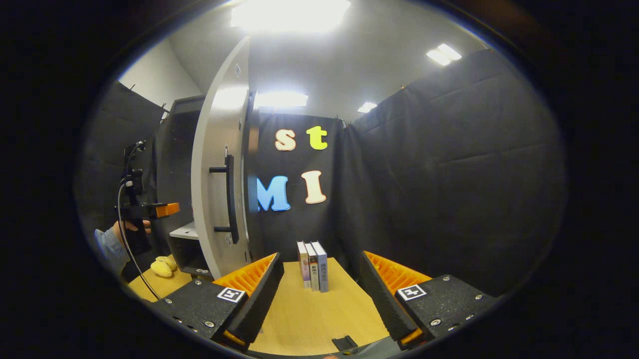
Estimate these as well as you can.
Depth estimate for pixel (294, 158), please.
1. 226 cm
2. 133 cm
=> 2
What is the depth separation between pixel (399, 150) and pixel (330, 156), the farther of the two?
1. 12 cm
2. 56 cm
3. 6 cm
4. 26 cm
=> 2
the camera and pixel (350, 235) less than 50 cm apart?
1. No
2. Yes
=> 1
dist pixel (275, 226) to pixel (294, 158)?
1. 6 cm
2. 13 cm
3. 64 cm
4. 29 cm
=> 3
In this picture, how far from the camera is pixel (275, 226)?
1. 116 cm
2. 63 cm
=> 1
Give the depth of pixel (384, 143) relative to the camera.
1. 23 cm
2. 37 cm
3. 61 cm
4. 99 cm
=> 4
what is distance of pixel (306, 138) to the camera
1. 308 cm
2. 142 cm
=> 2
